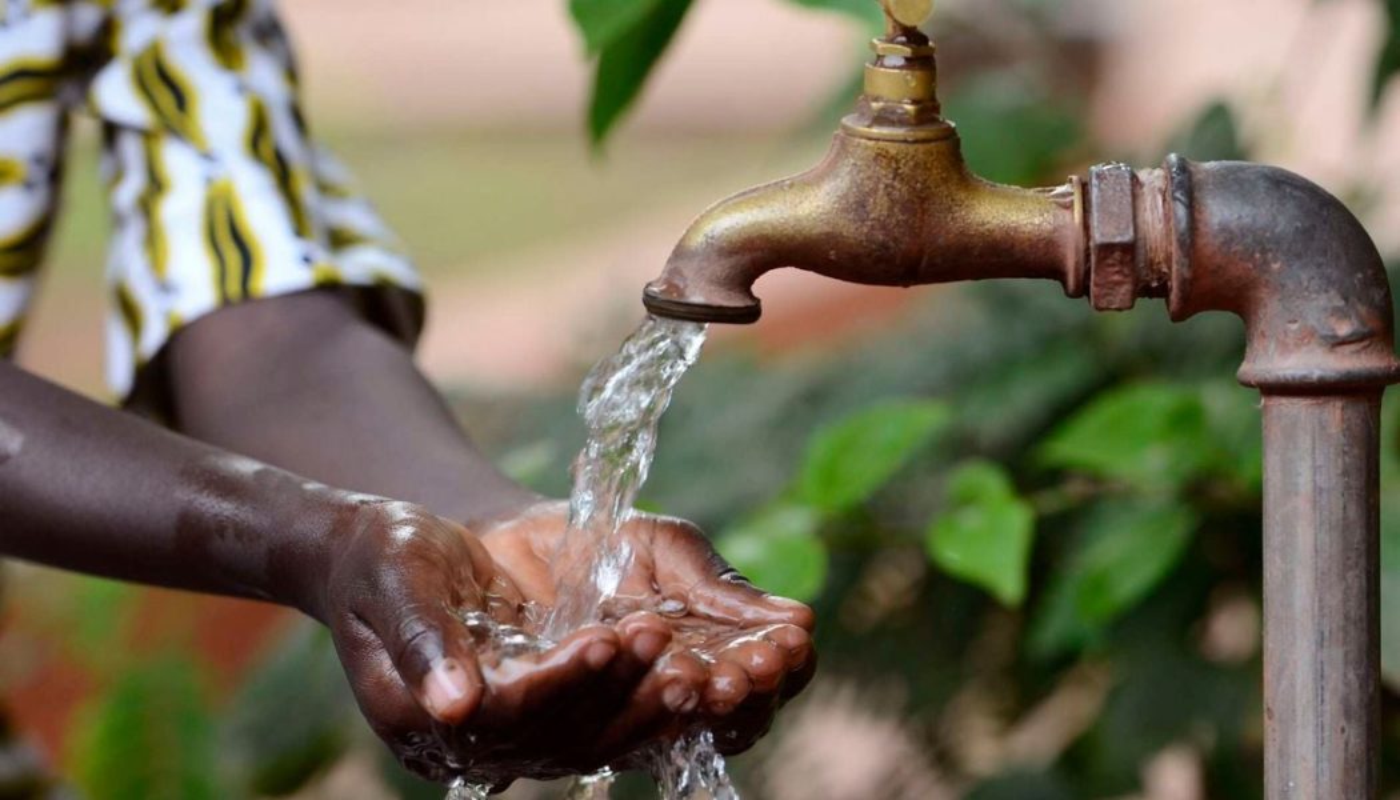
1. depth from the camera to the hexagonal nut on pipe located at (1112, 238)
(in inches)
26.7 in
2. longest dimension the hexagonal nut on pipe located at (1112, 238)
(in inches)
1.2 in
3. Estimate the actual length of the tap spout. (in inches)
3.5 in
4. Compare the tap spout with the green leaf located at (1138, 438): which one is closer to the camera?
the tap spout
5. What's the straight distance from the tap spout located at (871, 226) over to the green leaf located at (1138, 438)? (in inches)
11.3 in
